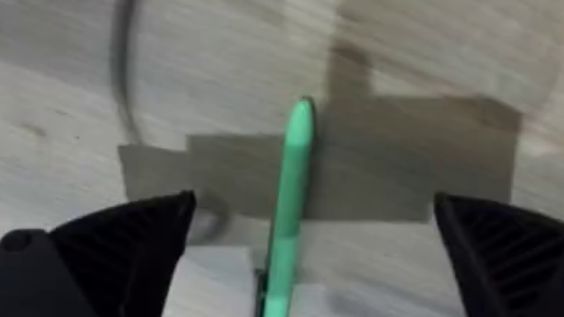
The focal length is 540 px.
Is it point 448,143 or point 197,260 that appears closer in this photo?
point 448,143

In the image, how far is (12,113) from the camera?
21.2 centimetres

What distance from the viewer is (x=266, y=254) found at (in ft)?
0.76

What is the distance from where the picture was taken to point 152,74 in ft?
0.65

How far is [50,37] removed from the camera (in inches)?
7.74

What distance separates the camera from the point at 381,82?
7.51 inches

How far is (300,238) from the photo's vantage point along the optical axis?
0.23 metres

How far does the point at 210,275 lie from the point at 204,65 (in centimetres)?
9.6

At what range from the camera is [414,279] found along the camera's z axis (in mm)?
229

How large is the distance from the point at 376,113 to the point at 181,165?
3.12 inches

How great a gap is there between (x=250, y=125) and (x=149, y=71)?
4.2cm

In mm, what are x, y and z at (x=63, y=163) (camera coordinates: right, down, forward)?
(-87, 2, 221)

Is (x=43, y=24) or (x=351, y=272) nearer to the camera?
(x=43, y=24)

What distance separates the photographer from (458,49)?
0.598ft

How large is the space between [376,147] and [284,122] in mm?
36

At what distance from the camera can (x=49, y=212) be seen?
232 millimetres

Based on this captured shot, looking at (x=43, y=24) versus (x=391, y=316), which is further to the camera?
(x=391, y=316)

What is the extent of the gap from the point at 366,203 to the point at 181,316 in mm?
105

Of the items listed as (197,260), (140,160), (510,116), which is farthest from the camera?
(197,260)

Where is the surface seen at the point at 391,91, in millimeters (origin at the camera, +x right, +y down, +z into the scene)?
(39, -24, 192)

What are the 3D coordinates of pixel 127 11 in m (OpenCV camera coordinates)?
(-0.054, -0.051, 0.189)

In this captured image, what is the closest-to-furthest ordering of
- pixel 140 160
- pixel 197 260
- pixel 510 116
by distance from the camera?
pixel 510 116 < pixel 140 160 < pixel 197 260

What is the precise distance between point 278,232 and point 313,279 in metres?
0.03
